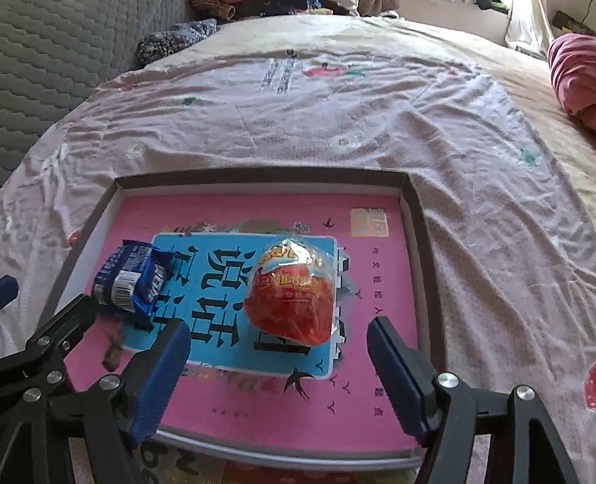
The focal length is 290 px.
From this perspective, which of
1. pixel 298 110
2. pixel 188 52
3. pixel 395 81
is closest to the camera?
pixel 298 110

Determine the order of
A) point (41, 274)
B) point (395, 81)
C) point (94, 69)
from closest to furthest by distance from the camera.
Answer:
point (41, 274)
point (395, 81)
point (94, 69)

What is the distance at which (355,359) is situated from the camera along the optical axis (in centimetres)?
17.9

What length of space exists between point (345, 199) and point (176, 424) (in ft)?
0.75

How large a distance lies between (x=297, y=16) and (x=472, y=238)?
1.31m

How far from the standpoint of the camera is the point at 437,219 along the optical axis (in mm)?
244

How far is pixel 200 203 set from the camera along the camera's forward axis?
0.28 metres

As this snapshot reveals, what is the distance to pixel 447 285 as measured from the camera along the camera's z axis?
208mm

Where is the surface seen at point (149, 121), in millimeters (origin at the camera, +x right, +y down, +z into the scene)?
(-234, -194, 398)

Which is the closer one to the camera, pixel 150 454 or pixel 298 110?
pixel 150 454

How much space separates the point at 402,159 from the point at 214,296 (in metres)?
0.23

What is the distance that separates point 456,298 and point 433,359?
63mm

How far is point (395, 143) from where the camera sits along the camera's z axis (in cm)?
30.5

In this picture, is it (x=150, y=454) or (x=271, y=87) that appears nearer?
(x=150, y=454)

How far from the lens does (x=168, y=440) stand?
0.13 m

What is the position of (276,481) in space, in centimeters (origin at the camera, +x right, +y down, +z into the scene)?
(-1.0, 14.5, 13.4)

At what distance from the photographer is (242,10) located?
115.7 centimetres

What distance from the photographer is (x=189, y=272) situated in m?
0.23

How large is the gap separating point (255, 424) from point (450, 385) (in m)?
0.13

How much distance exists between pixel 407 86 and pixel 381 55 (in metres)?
0.21

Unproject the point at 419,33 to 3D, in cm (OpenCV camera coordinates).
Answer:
(46.4, -77.1, 81.7)

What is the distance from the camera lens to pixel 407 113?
335 millimetres

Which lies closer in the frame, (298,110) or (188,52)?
(298,110)
